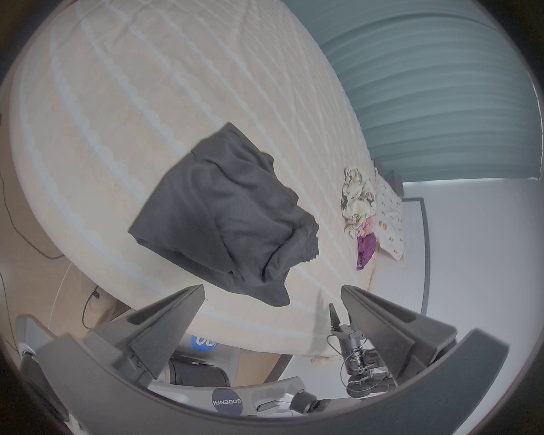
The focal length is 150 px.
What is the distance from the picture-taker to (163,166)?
0.15 metres

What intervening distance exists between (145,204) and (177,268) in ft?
0.28

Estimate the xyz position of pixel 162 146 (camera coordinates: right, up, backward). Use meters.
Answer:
(-0.137, 0.090, -0.148)

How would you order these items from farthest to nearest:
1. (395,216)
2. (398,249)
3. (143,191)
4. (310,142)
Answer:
(395,216) > (398,249) > (310,142) > (143,191)

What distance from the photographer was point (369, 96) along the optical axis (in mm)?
923

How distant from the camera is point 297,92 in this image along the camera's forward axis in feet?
1.15

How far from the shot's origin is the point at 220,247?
18.2 centimetres

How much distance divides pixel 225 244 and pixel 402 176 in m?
2.07

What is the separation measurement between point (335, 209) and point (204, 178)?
0.44 meters

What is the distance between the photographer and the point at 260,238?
0.744ft

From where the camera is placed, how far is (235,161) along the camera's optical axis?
190mm

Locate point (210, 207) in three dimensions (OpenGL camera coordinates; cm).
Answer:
(-7.7, 1.3, -17.8)

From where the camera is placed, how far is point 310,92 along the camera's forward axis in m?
0.41

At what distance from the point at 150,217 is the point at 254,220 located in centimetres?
13.5

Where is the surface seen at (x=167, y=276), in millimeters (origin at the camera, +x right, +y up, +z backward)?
(-129, -73, -152)

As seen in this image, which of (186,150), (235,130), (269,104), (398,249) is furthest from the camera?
(398,249)

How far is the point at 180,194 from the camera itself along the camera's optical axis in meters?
0.16

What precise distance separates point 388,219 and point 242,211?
1157mm

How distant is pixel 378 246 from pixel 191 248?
136.5cm

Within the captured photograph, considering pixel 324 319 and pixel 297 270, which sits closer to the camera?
pixel 297 270

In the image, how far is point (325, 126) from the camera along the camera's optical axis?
0.46 m

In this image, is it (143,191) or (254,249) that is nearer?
(143,191)

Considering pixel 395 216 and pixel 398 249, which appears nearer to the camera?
pixel 398 249
